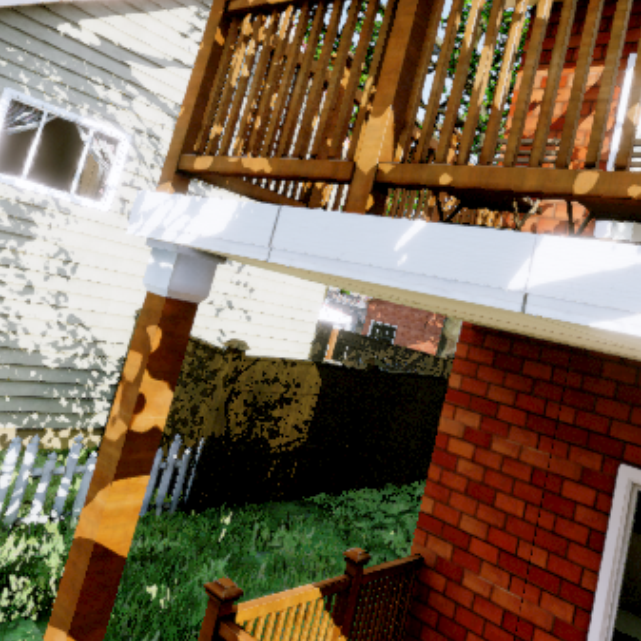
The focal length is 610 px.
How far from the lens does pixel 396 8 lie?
6.73ft

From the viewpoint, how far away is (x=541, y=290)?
55.7 inches

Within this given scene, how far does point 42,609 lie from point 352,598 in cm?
379

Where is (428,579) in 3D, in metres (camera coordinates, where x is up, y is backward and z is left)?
(-1.98, -4.96, -0.88)

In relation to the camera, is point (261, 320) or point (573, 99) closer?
point (573, 99)

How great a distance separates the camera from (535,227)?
4648 millimetres

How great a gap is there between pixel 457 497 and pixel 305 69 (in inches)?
144

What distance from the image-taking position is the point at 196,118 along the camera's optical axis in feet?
9.21

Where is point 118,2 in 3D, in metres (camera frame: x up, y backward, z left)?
(5.44, -10.51, 3.38)

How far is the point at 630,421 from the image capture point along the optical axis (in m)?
3.97

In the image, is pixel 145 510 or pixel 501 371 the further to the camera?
pixel 145 510

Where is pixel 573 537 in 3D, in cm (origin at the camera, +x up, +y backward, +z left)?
(-148, -418, -175)

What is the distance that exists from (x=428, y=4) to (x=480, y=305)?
43.7 inches

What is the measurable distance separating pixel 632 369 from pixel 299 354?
11274 millimetres

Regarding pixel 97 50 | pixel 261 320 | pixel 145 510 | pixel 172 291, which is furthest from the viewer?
pixel 261 320

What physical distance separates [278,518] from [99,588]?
25.4ft

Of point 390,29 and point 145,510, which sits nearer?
point 390,29

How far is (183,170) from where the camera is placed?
2785mm

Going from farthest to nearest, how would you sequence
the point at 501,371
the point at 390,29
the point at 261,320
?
the point at 261,320
the point at 501,371
the point at 390,29

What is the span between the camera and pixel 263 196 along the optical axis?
10.4 ft

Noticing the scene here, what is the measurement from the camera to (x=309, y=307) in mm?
14854

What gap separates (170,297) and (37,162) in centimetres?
1259

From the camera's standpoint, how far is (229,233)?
7.68ft
